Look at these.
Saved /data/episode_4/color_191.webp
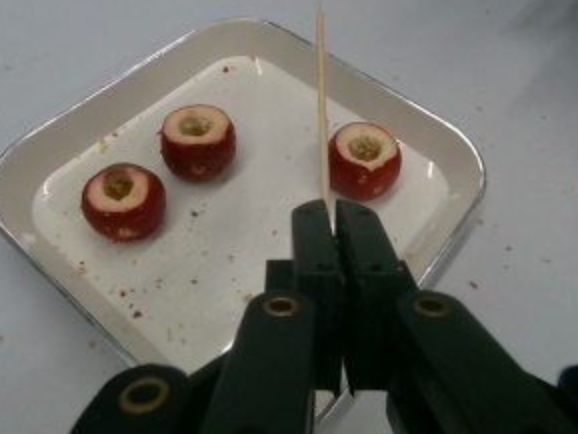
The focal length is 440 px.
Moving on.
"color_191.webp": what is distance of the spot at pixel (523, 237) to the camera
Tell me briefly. 179 mm from the camera.
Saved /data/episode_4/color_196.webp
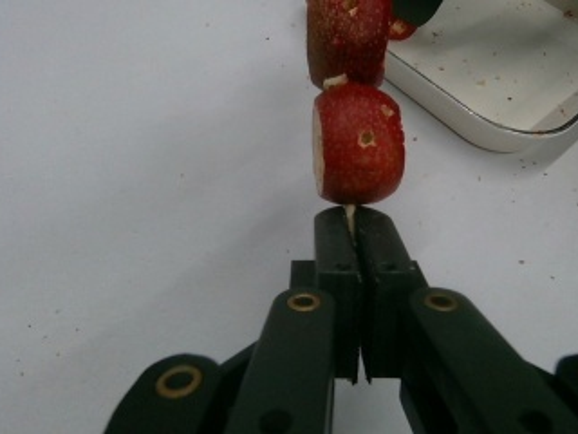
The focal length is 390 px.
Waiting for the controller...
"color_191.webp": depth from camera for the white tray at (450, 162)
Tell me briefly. About 186 mm from the camera.
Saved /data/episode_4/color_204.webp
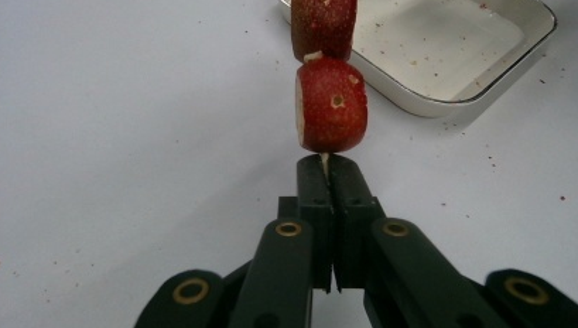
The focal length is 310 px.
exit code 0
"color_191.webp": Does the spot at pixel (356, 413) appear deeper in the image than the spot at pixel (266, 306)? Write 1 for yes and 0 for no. 1
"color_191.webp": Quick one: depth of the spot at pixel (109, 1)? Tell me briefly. That's 245 mm.
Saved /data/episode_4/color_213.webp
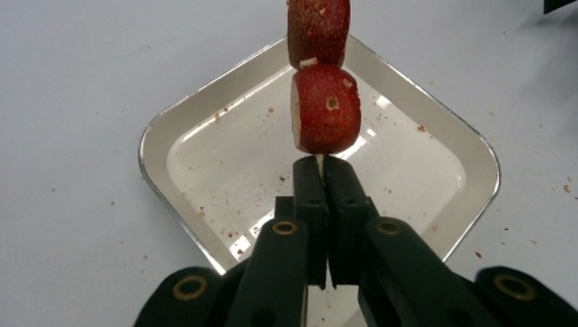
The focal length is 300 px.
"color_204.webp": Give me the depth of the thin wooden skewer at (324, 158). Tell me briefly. 92 mm.
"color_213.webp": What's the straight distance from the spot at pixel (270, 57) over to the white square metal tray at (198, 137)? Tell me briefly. About 67 mm, straight-line.
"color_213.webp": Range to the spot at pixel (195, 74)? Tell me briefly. Maybe 193 mm.
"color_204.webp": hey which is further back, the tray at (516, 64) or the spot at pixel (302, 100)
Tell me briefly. The tray at (516, 64), it's more distant.
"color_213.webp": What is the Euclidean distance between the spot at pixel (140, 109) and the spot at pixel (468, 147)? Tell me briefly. About 196 mm apart.
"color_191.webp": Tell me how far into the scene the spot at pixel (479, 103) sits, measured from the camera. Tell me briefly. Roughly 221 mm.
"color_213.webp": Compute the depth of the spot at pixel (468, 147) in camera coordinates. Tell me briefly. Approximately 171 mm.
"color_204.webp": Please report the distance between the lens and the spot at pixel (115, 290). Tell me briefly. The depth is 115 mm.
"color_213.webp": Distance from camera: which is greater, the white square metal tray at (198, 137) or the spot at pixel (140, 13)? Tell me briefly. Farther: the spot at pixel (140, 13)
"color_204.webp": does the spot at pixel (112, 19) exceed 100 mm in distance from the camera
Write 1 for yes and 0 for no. 1
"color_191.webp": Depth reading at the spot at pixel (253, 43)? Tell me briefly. 219 mm, roughly.
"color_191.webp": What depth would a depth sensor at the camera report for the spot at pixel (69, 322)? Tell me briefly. I'd estimate 150 mm.
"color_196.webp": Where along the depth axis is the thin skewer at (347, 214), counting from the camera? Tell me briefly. I'd estimate 92 mm.
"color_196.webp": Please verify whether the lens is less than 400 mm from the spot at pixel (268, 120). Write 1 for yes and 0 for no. 1
